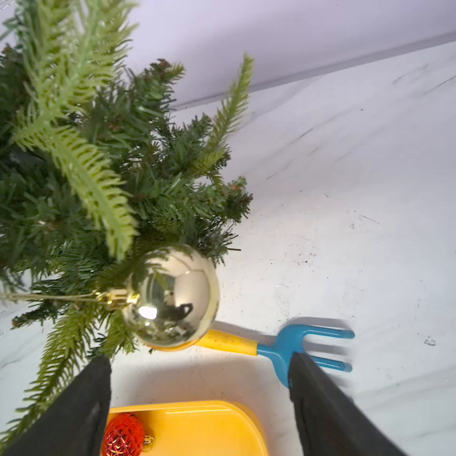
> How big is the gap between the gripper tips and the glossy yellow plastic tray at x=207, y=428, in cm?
31.5 cm
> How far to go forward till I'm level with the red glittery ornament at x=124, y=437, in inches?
4.9 in
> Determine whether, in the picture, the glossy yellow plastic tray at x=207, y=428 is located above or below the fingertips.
Below
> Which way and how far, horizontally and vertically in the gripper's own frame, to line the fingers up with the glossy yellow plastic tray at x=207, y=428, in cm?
Right 1.2 cm and down 28.8 cm
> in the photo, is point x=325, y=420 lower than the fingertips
Yes
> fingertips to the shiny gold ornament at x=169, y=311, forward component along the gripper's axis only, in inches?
1.6 in
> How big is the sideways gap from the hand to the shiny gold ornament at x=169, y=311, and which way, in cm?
Left 1.6 cm
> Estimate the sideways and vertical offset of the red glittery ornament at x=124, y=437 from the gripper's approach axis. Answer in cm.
Left 10.1 cm and down 31.0 cm
